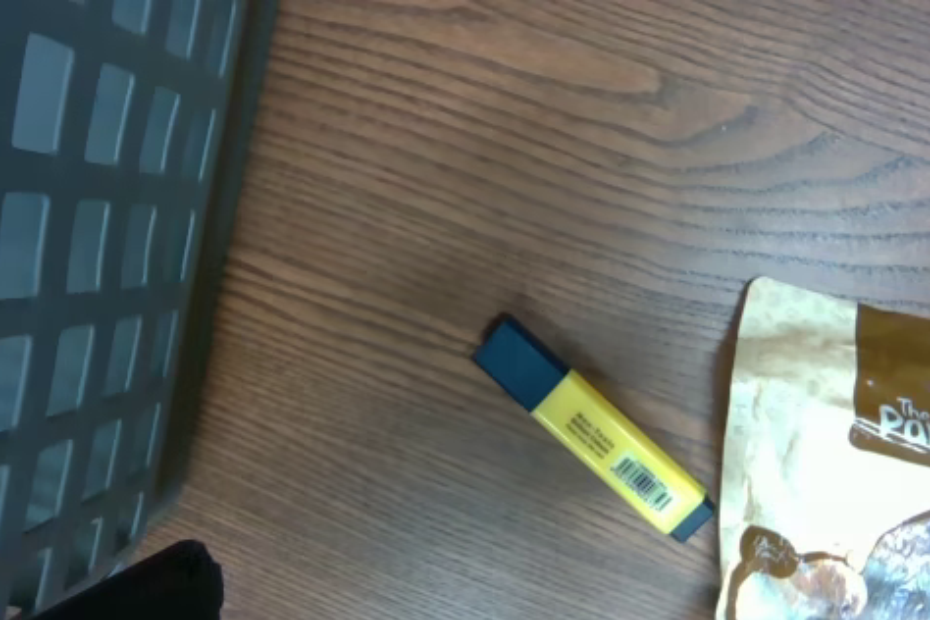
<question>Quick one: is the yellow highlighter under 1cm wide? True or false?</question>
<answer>False.</answer>
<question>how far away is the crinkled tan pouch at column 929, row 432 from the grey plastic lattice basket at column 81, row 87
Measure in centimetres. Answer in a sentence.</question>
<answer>The crinkled tan pouch at column 929, row 432 lies at a distance from the grey plastic lattice basket at column 81, row 87 of about 27.5cm.</answer>
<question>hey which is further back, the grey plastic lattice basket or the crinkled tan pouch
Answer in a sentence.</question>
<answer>Seen from the camera, of the grey plastic lattice basket and the crinkled tan pouch the further one is the crinkled tan pouch.</answer>
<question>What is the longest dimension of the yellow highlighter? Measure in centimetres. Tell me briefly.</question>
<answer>The estimated length of the yellow highlighter is 11.4cm.</answer>
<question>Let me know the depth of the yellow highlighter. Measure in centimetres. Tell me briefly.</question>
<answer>The depth of the yellow highlighter is 25.2cm.</answer>
